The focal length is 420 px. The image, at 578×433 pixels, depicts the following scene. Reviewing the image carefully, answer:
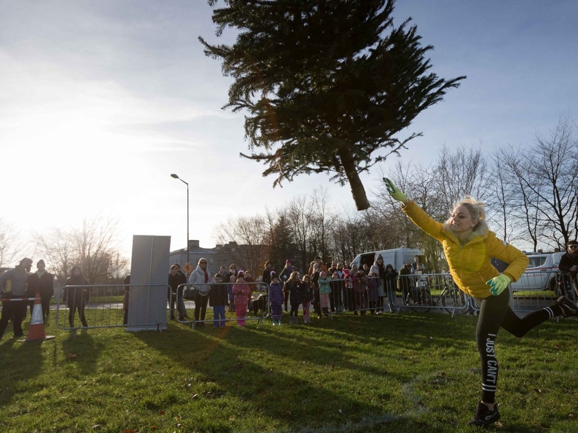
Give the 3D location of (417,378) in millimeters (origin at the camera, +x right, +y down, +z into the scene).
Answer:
(1725, 2160, 5507)

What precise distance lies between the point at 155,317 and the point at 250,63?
7369mm

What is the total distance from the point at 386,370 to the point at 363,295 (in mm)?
8238

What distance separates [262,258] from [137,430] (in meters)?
53.3

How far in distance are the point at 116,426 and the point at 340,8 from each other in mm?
10702

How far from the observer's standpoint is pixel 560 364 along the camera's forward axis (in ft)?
19.4

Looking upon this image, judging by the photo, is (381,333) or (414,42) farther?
(414,42)

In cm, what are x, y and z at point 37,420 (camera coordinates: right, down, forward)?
(-261, 213, 453)

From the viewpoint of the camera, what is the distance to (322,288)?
13546 mm

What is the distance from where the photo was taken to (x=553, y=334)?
842 centimetres

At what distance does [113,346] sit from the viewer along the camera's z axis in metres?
9.22

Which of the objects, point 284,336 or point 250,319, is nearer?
point 284,336

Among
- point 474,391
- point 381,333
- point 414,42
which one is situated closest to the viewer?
point 474,391

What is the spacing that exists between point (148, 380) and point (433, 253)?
25.2 meters

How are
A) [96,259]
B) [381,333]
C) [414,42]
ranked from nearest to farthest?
[381,333], [414,42], [96,259]

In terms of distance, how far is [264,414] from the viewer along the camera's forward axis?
4432mm

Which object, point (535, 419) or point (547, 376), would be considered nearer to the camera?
point (535, 419)

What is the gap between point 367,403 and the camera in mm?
4544

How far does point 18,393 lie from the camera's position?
5.66m

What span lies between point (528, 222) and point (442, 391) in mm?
32753

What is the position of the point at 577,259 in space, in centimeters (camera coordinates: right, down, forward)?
(716, 107, 1002)

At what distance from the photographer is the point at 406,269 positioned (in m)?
15.0

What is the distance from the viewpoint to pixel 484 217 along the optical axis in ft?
13.6
